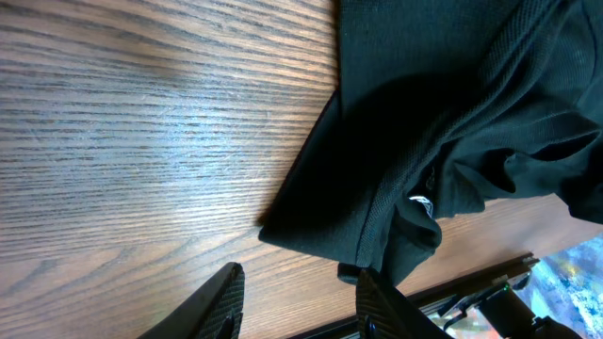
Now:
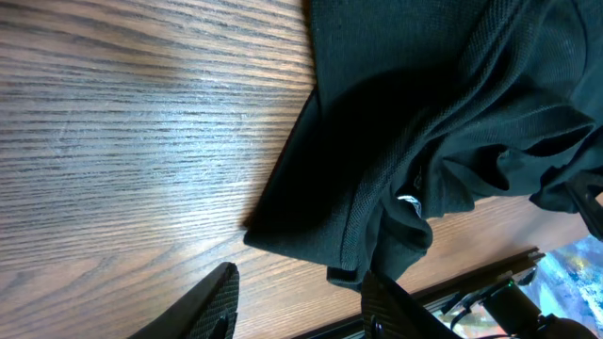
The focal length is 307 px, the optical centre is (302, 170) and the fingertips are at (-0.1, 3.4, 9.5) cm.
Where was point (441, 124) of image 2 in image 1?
[461, 127]
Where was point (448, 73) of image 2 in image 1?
[467, 80]
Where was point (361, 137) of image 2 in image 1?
[380, 137]
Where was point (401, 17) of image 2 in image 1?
[426, 25]
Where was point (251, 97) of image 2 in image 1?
[277, 95]
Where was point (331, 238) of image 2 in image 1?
[349, 235]
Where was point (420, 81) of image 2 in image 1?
[439, 85]
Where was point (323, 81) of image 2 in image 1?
[346, 83]
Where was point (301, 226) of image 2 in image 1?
[319, 222]
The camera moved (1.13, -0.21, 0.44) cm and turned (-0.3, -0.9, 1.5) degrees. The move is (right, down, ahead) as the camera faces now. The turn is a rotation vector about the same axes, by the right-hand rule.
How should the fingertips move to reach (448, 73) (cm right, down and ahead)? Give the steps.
In image 1: (467, 80)
Lens distortion: small
Without the rotation = (467, 80) rotated by (0.3, 0.9, -1.5) degrees = (471, 73)
Shift in x = 471 - 448 = 23 px
Pixels from centre = 471 - 302 = 169 px
Depth = (focal length · move right - pixels from centre · move ahead) / shift = (307 · 1.13 - 169 · 0.44) / 23 = (346.91 - 74.36) / 23 = 272.55 / 23 = 11.8 cm
Right of the camera = (x - centre x) · depth / focal length = (448 - 302) · 11.8 / 307 = 5.6 cm
Down from the camera = (y - centre y) · depth / focal length = (73 - 170) · 11.8 / 307 = -3.7 cm
Offset = (right, down, depth) - fingertips = (5.6, -3.7, 11.8) - (-0.1, 3.4, 9.5) = (5.7, -7.1, 2.3) cm
Is that point where the fingertips would close? no
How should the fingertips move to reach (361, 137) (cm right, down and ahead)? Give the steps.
In image 1: (380, 137)
Lens distortion: small
Without the rotation = (380, 137) rotated by (0.3, 0.9, -1.5) degrees = (384, 133)
Shift in x = 384 - 361 = 23 px
Pixels from centre = 384 - 302 = 82 px
Depth = (focal length · move right - pixels from centre · move ahead) / shift = (307 · 1.13 - 82 · 0.44) / 23 = (346.91 - 36.08) / 23 = 310.83 / 23 = 13.5 cm
Right of the camera = (x - centre x) · depth / focal length = (361 - 302) · 13.5 / 307 = 2.6 cm
Down from the camera = (y - centre y) · depth / focal length = (137 - 170) · 13.5 / 307 = -1.5 cm
Offset = (right, down, depth) - fingertips = (2.6, -1.5, 13.5) - (-0.1, 3.4, 9.5) = (2.7, -4.9, 4.0) cm
Is that point where the fingertips would close? no
